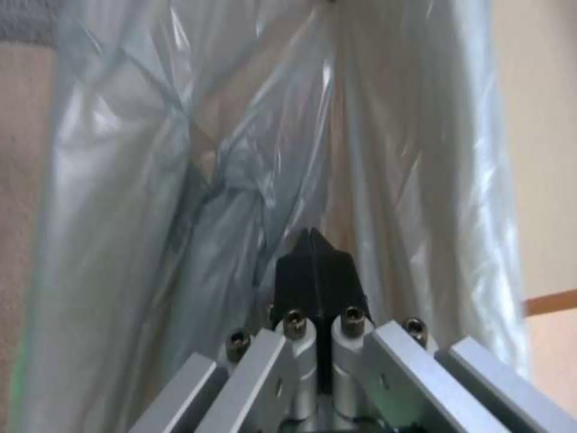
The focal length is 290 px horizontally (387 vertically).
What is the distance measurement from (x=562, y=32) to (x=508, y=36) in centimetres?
4.2

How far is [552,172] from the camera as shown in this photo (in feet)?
0.897

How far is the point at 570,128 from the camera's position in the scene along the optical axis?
25.9 cm

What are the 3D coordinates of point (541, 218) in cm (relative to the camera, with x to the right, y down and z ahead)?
(25.1, 0.0, 28.5)

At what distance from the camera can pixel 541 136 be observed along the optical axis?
277 millimetres

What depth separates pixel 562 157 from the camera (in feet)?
0.872

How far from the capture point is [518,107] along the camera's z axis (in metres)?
0.289

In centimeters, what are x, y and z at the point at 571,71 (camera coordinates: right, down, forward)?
(25.0, -9.7, 25.4)

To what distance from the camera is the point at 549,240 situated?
0.282m

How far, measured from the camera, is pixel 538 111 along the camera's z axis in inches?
10.89

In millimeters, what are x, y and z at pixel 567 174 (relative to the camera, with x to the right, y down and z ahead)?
(257, -30, 265)

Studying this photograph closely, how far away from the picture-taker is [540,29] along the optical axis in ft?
0.880

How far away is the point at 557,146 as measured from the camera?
26.8 cm
